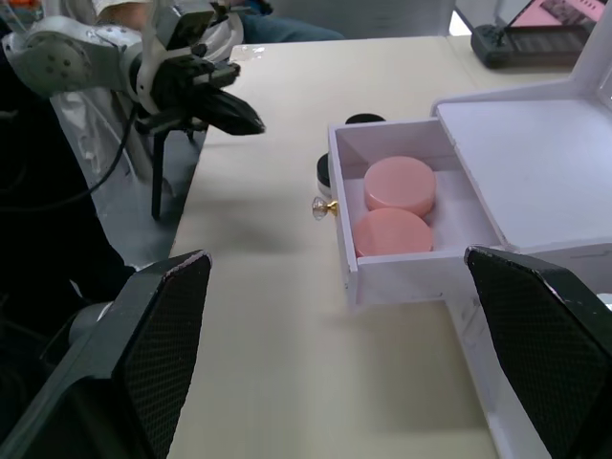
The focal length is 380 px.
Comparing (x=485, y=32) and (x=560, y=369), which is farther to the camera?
(x=485, y=32)

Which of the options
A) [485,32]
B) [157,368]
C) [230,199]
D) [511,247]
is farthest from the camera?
[485,32]

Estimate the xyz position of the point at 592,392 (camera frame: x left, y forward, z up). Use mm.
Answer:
(-47, 60, -27)

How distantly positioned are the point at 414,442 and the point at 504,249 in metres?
0.146

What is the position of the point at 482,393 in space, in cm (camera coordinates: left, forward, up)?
(-12.4, 26.1, -11.8)

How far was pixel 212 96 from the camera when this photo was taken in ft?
1.077

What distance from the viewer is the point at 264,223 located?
397 millimetres

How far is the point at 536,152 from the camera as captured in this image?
0.259 m

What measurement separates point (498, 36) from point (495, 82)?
0.314ft

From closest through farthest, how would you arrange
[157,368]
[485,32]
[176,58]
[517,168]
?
[157,368] → [517,168] → [176,58] → [485,32]

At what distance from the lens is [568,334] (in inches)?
2.55

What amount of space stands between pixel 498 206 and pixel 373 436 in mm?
176

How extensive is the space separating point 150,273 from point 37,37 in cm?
38.2

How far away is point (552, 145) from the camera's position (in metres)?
0.263

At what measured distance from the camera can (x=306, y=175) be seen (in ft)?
1.459

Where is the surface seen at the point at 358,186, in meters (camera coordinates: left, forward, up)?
(-0.043, 0.316, 0.033)

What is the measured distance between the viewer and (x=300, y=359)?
29.7 cm

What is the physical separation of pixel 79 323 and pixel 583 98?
54.8 cm

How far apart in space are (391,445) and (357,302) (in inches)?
4.11

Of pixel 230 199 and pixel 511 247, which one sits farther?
pixel 230 199

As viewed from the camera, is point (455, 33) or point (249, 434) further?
point (455, 33)

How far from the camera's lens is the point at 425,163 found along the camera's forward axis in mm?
326

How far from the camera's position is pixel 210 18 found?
0.317 m
